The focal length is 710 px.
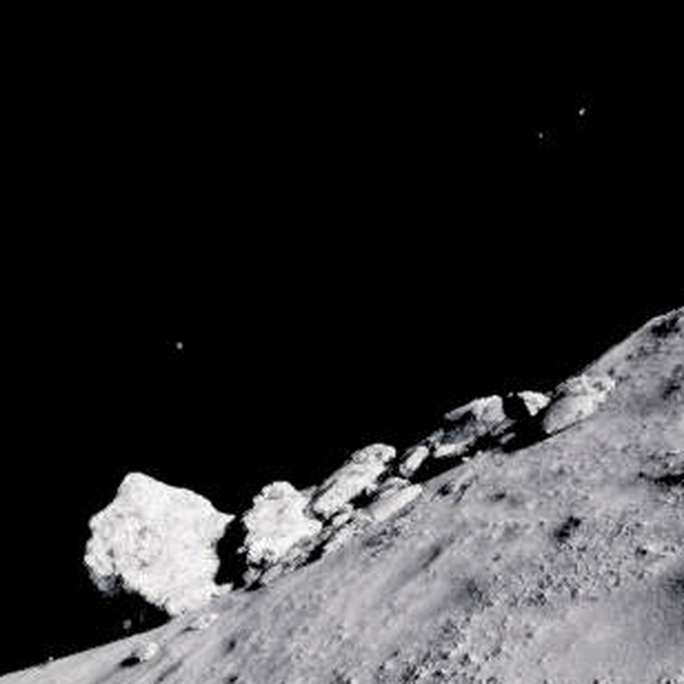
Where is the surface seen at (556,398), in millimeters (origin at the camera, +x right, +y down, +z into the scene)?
(3463, 1041, 11881)

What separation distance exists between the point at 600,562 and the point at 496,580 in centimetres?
116

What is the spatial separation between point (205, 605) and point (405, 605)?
6.27 m

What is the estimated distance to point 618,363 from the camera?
12.8m

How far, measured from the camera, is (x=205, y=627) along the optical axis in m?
10.8

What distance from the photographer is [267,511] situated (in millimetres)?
13763

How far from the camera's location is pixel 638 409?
9997 mm

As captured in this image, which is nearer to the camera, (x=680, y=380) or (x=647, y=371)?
(x=680, y=380)

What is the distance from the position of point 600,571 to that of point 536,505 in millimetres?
2782

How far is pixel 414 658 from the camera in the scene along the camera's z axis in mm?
5749

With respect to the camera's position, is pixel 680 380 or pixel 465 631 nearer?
pixel 465 631

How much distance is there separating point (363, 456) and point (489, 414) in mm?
4118

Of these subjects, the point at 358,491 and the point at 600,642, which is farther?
the point at 358,491

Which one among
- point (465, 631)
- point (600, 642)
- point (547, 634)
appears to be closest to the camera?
point (600, 642)

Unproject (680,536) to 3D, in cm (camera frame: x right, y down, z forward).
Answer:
(256, 153, 544)

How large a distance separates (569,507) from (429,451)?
640cm

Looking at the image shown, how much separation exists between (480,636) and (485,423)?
8.25m

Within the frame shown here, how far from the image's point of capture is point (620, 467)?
26.5 feet

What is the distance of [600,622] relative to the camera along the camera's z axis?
472 cm

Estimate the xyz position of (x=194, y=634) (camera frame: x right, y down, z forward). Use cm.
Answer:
(-238, 473, 1068)

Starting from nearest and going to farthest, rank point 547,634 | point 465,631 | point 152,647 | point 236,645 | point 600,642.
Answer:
point 600,642 < point 547,634 < point 465,631 < point 236,645 < point 152,647

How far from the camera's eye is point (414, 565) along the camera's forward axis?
27.4 feet

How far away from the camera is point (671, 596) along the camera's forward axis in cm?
459
